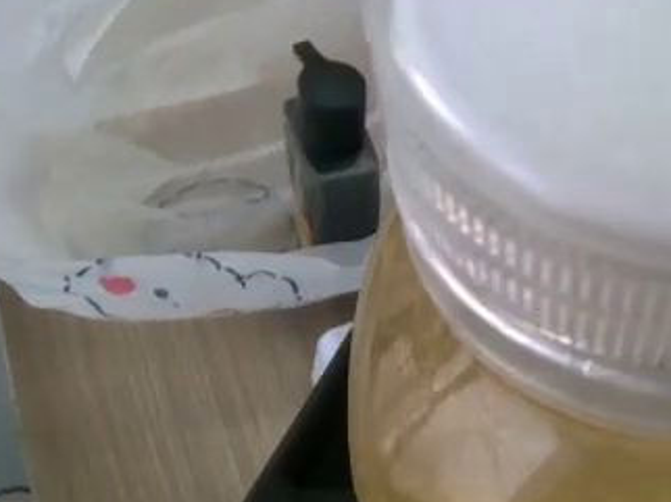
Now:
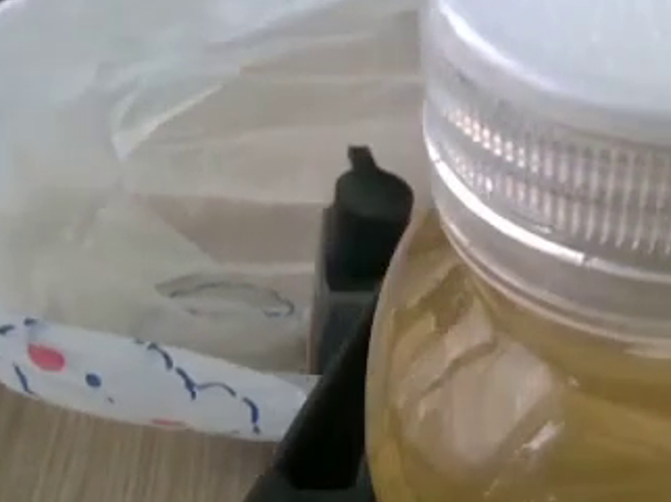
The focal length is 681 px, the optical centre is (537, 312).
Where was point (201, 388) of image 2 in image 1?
[247, 278]
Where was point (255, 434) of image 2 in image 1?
[296, 302]
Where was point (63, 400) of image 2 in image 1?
[135, 314]
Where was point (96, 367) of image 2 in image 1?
[161, 282]
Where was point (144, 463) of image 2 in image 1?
[205, 347]
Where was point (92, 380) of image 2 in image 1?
[160, 293]
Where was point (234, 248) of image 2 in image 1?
[194, 149]
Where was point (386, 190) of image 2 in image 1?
[339, 78]
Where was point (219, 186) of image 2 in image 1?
[159, 93]
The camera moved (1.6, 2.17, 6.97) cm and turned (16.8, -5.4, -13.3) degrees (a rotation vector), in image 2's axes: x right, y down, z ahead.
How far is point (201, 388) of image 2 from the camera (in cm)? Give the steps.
Same point in image 1: (247, 278)
Lens distortion: small
Corrected for the turn = (247, 278) rotated by (-16.8, 5.4, 13.3) degrees = (309, 419)
Shift in x = 309 - 201 = 108 px
Pixels from centre = 309 - 537 = -228 px
Depth = (focal length × move right - pixels from centre × move ahead) / shift = (681 × 1.6 - (-228) × 6.97) / 108 = (1089.6 - (-1589.16)) / 108 = 2678.76 / 108 = 24.8 cm
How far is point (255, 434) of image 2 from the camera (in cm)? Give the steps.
Same point in image 1: (296, 302)
Lens distortion: small
Corrected for the turn = (296, 302) rotated by (-16.8, 5.4, 13.3) degrees = (346, 453)
Shift in x = 346 - 255 = 91 px
Pixels from centre = 346 - 537 = -191 px
Depth = (focal length × move right - pixels from centre × move ahead) / shift = (681 × 1.6 - (-191) × 6.97) / 91 = (1089.6 - (-1331.27)) / 91 = 2420.87 / 91 = 26.6 cm
